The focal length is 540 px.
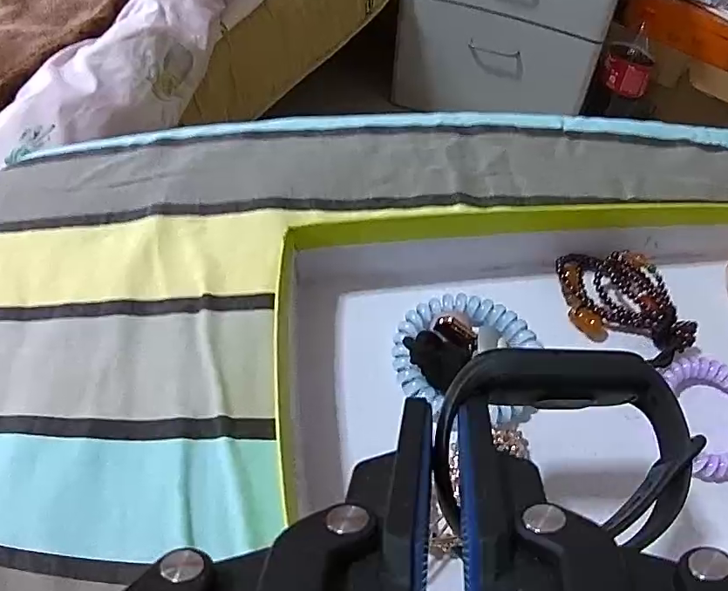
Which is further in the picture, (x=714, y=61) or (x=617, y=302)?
(x=714, y=61)

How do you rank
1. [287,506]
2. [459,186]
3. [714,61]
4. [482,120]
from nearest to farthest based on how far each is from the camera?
[287,506], [459,186], [482,120], [714,61]

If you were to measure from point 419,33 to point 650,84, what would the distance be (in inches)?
20.18

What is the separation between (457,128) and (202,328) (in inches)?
6.42

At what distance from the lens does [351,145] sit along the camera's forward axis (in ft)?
0.846

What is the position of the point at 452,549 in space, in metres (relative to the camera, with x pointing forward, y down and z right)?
(0.152, 0.079, 0.025)

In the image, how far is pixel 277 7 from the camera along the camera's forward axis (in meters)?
0.644

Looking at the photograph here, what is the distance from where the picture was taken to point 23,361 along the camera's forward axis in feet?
0.615

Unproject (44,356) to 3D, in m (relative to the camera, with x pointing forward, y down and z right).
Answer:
(0.189, 0.025, -0.131)

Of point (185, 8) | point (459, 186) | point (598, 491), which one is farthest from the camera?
point (185, 8)

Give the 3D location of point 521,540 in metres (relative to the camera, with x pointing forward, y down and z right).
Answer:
(0.073, 0.038, 0.023)

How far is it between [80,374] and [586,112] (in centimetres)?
106.4

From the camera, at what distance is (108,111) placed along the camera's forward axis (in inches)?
15.82

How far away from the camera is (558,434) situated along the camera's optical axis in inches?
6.79

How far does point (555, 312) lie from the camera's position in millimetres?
202

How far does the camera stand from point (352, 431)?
0.575ft

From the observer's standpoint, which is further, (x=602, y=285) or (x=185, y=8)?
(x=185, y=8)

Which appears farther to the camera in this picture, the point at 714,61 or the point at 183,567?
the point at 714,61

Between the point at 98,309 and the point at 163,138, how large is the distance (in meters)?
0.106

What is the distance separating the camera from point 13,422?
0.172 meters

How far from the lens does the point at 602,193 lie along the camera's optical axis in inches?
9.71

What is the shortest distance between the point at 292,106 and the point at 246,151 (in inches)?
33.98

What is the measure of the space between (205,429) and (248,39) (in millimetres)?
583
